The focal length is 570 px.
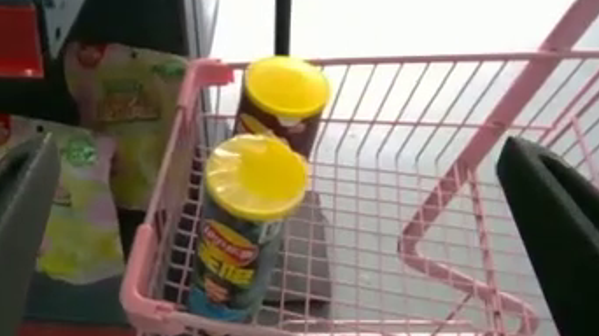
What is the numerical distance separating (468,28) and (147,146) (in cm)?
159.9

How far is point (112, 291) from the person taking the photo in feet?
2.133

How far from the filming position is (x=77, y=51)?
2.161 feet

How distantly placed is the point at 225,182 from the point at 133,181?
1.215ft

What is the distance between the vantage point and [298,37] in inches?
76.62

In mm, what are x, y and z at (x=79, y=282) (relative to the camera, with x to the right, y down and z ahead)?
(-261, 136, 651)

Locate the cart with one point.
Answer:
(585, 20)

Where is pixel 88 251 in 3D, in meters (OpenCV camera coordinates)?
(-0.238, 0.094, 0.620)

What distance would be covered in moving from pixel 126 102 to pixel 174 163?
0.175m

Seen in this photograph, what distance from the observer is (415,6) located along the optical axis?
6.891 ft

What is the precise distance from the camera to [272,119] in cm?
45.0

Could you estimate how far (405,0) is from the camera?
2.121 metres

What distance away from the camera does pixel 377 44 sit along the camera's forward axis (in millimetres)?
1951

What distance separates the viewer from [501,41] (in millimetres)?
1990

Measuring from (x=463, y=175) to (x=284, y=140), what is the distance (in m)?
0.398

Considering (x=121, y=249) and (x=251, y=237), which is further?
(x=121, y=249)
